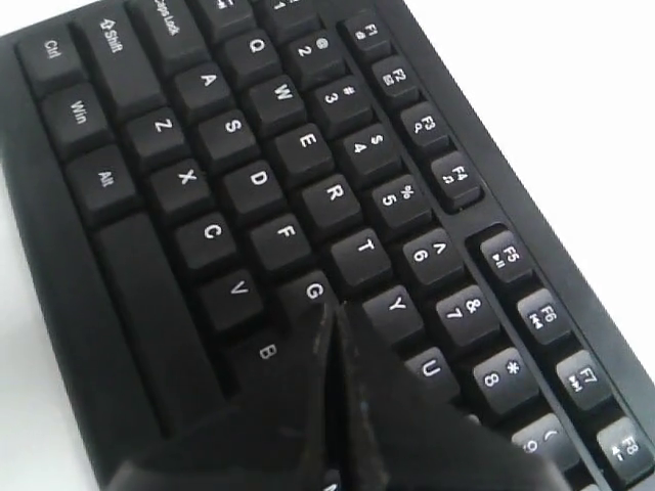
At what distance from the camera does the keyboard at (x=256, y=184) appear?
A. 0.040 m
B. 0.021 m
C. 0.078 m
D. 0.150 m
D
How far apart, point to point, are the surface at (x=462, y=315) and the keyboard at (x=256, y=184)?
A. 0.032 m
B. 0.021 m
C. 0.070 m
D. 0.047 m
C
Let me know the depth of the surface at (x=241, y=231).
A. 0.147 m
B. 0.083 m
A
Tell me the distance from the camera to the surface at (x=287, y=21).
A. 0.294 m
B. 0.167 m
C. 0.095 m
D. 0.516 m
B
In three-dimensional space, how far apart are the surface at (x=195, y=279) and the surface at (x=53, y=316)?
A. 0.073 m
B. 0.041 m
C. 0.131 m
D. 0.023 m
B
